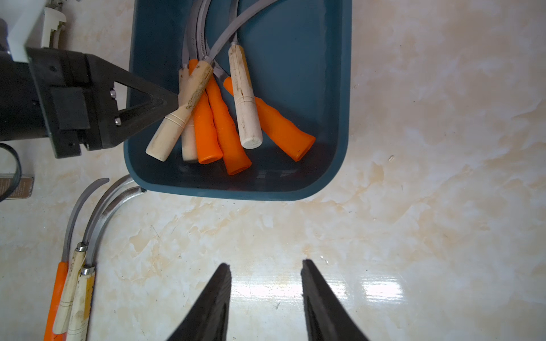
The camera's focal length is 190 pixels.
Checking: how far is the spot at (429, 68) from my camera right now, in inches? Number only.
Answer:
8.1
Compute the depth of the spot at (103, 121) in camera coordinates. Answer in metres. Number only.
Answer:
0.163
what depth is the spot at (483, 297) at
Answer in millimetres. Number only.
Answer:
179
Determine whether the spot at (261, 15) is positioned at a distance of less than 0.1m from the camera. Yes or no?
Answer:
no
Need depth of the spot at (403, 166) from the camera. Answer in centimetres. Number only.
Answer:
20.5
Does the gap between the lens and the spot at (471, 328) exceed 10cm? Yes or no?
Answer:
yes
